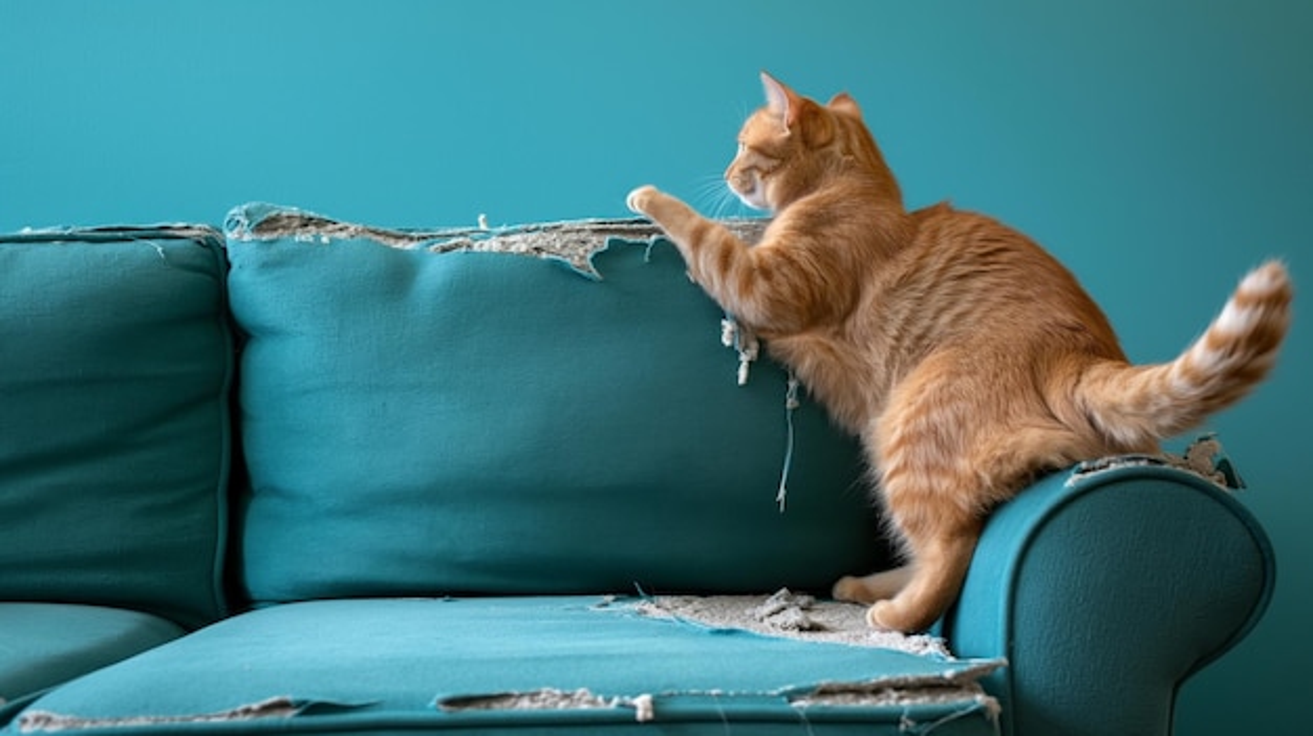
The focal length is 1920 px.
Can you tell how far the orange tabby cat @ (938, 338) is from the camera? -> 168.4 cm
